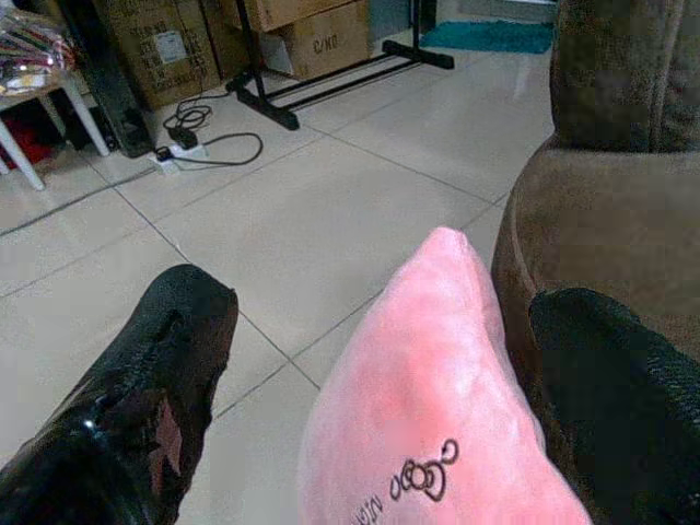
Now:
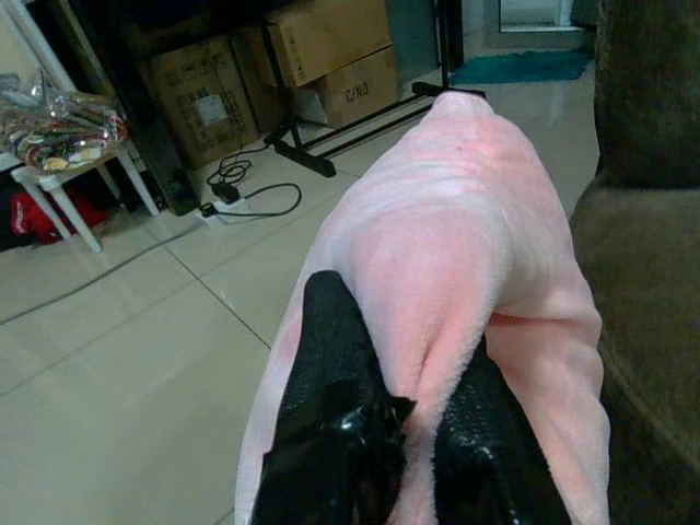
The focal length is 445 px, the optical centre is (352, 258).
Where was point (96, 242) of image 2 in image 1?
[39, 179]
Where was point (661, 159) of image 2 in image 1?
[604, 121]
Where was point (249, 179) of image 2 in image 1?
[209, 126]
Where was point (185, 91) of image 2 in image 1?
[141, 23]
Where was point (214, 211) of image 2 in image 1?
[170, 156]
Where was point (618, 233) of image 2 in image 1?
[559, 188]
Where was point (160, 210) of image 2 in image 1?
[110, 151]
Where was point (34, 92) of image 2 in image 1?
out of view
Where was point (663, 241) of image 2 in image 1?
[597, 196]
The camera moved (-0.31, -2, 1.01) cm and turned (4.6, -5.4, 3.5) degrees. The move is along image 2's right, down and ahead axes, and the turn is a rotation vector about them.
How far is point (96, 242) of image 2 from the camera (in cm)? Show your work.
Match in image 1: (39, 179)
Lens distortion: small
Without the rotation = (39, 179) rotated by (-4.6, 5.4, -3.5) degrees = (98, 236)
Disparity in y = 236 - 242 = -6 px, too small to triangulate
Depth ≈ 127.2 cm
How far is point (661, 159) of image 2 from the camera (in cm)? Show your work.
Match in image 1: (604, 121)
Lens distortion: small
Without the rotation = (604, 121) rotated by (-4.6, 5.4, -3.5) degrees = (648, 136)
Disparity in y = 136 - 159 = -23 px
Pixels from centre = 136 - 258 = -122 px
Depth = (focal length × move down - pixels from centre × move ahead) / disparity = (445 × (-2) - (-122) × 1.01) / (-23) = (-890 - (-123.22)) / (-23) = -766.78 / (-23) = 33.3 cm
